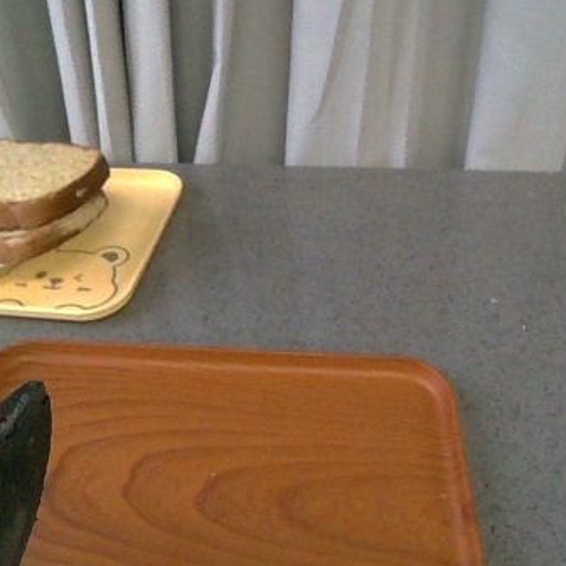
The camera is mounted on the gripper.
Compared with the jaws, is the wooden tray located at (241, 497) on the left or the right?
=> Left
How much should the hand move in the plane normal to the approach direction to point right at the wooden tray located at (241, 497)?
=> Left by 0.03 m, down by 0.23 m
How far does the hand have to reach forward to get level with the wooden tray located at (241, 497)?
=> 0.17 m
